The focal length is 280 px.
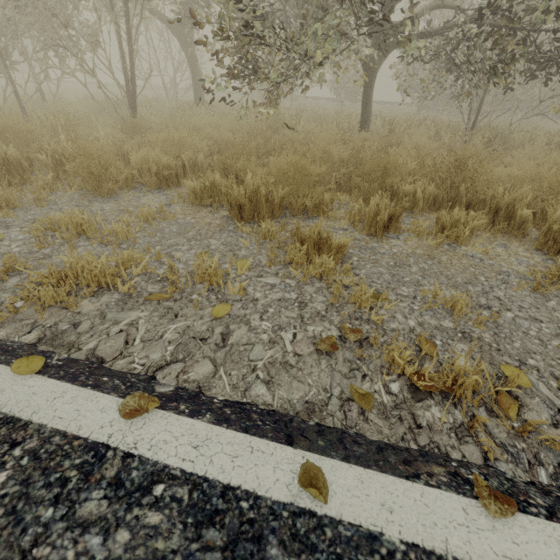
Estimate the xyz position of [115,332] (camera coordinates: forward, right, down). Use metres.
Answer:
(1.51, -0.88, 0.28)

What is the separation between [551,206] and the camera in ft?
10.7

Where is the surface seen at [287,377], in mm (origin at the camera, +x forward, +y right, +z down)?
(1333, 35, 464)

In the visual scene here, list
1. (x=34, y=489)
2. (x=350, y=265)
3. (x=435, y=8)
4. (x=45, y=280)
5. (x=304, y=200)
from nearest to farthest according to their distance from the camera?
(x=34, y=489) → (x=45, y=280) → (x=350, y=265) → (x=304, y=200) → (x=435, y=8)

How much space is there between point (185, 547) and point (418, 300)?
1.81 metres

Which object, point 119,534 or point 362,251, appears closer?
point 119,534

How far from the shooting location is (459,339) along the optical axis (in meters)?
1.65

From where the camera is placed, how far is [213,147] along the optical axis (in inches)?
211

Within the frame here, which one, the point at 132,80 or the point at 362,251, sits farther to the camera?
the point at 132,80

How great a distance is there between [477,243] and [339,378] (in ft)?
7.70

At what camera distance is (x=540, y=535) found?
796 millimetres

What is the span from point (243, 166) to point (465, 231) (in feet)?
8.42

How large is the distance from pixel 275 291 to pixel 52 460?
135 cm

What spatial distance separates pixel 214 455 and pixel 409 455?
0.70m

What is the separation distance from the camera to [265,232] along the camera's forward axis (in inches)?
101

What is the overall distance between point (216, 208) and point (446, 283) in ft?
7.64

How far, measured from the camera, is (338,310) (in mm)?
1817

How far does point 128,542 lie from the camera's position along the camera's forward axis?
73 centimetres

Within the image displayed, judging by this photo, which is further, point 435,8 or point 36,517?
point 435,8

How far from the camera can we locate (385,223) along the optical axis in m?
2.67

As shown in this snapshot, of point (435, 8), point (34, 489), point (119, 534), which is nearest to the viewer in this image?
point (119, 534)

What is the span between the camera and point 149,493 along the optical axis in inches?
32.3

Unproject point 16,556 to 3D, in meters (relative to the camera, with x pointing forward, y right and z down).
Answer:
(0.69, -0.65, 0.68)
